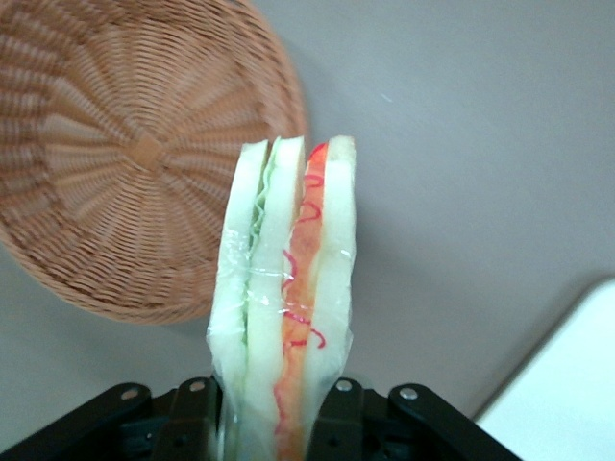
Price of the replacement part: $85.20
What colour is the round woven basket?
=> The basket is brown.
Please compute the straight-line distance between the point at (46,191) and the reddish-brown woven basket near (126,163).
=> Around 8.6 cm.
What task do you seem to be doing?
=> I seem to be moving a wrapped sandwich with my gripper.
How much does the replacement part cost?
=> The replacement part costs $85.20.
Is the point at (165,334) further back in the scene than the point at (265,185)? Yes or no?
=> Yes.
60 cm: is the reddish-brown woven basket near (126,163) farther than that from the camera? Yes or no?
=> No.
Looking at this photo, what's the depth of the spot near (572,385)?
=> Around 34.6 cm.
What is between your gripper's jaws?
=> A sandwich in clear wrapping
